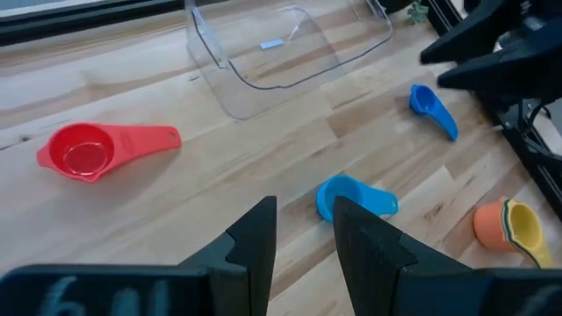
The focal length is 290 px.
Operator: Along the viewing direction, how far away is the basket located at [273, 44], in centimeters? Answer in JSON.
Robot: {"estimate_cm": 45.3}
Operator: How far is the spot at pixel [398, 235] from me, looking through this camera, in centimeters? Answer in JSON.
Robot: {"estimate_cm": 7.3}
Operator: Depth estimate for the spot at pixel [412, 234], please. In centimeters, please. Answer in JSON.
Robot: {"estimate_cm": 44.4}
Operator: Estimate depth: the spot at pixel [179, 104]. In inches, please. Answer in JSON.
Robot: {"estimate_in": 14.7}
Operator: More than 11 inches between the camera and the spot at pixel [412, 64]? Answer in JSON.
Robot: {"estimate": true}
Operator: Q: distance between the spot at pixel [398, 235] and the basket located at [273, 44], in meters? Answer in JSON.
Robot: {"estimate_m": 0.433}
